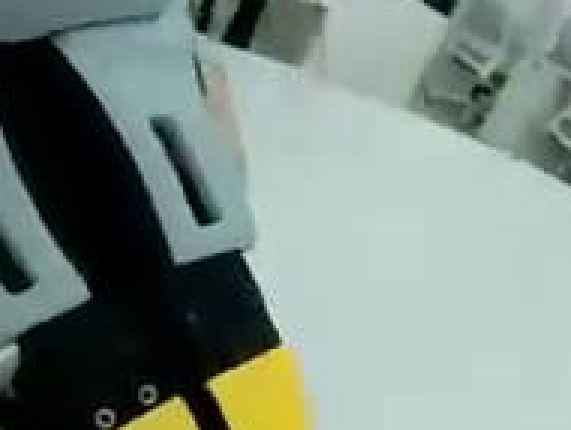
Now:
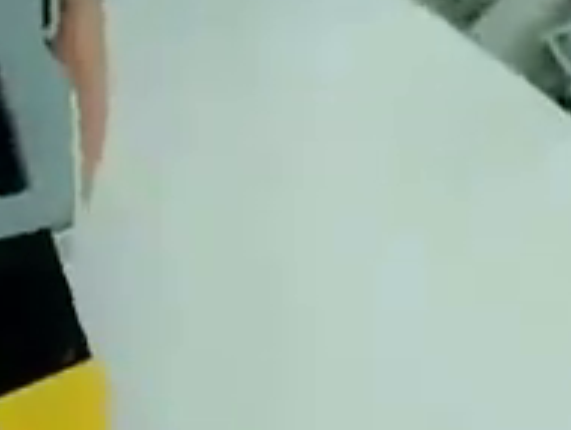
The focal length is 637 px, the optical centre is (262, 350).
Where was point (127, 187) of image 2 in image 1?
hidden
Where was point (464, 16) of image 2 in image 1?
[469, 122]
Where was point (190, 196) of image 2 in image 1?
hidden
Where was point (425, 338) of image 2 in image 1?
[408, 390]
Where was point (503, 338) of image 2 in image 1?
[498, 384]
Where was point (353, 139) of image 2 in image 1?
[325, 228]
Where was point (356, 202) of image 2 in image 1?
[329, 280]
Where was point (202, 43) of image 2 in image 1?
hidden
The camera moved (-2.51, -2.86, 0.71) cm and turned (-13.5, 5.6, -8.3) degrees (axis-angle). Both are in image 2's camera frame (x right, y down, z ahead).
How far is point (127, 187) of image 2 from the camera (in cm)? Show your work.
Match in image 1: hidden, so can't triangulate
Estimated depth ≈ 17.6 cm
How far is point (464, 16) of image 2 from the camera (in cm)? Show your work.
Match in image 1: (469, 122)
Lens distortion: too large to triangulate
Estimated depth ≈ 335.4 cm
